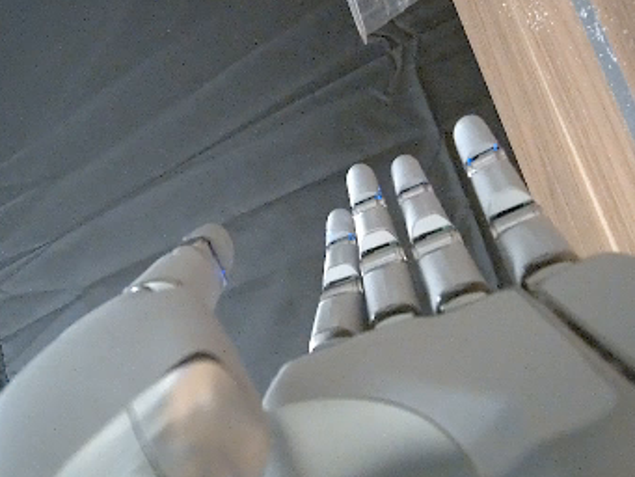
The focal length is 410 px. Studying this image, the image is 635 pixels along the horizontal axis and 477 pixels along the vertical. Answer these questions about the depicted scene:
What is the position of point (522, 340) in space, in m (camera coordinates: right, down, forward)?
(0.030, 0.014, 0.062)

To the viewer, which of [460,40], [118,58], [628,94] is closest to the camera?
[628,94]

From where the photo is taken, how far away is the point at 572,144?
1.056 ft

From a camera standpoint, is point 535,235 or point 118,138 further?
point 118,138

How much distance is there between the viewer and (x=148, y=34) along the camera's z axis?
0.628 metres

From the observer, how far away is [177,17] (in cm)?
61.4

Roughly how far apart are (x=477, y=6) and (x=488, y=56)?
1.98 inches

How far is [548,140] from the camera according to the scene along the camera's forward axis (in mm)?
369

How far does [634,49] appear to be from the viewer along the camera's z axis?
0.207 meters

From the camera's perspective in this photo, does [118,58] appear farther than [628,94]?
Yes

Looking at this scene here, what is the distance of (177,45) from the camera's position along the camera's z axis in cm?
61.2

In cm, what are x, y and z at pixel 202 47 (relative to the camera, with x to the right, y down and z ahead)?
(-17.0, -25.9, 60.0)

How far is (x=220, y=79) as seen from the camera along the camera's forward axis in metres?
0.590

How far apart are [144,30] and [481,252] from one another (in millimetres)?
575

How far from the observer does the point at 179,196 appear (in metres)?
0.604

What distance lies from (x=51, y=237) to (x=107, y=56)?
0.915 ft

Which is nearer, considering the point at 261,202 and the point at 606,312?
the point at 606,312

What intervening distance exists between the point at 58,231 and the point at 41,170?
0.102m

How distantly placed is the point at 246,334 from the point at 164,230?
187mm

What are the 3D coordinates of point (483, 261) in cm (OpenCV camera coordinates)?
(19.8, 2.5, 49.5)

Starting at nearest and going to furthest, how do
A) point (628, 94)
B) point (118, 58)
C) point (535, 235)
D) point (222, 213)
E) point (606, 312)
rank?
point (606, 312) → point (535, 235) → point (628, 94) → point (222, 213) → point (118, 58)

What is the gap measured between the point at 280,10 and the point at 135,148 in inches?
11.30

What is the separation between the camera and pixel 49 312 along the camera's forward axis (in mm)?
661
